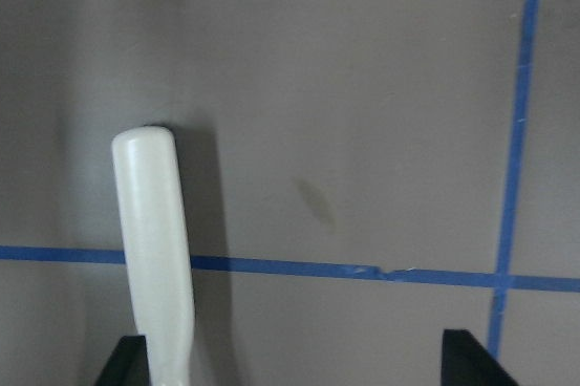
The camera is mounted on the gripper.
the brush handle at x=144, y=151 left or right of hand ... left
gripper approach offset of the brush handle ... 17.4 centimeters
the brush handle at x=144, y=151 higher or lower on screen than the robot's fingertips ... higher
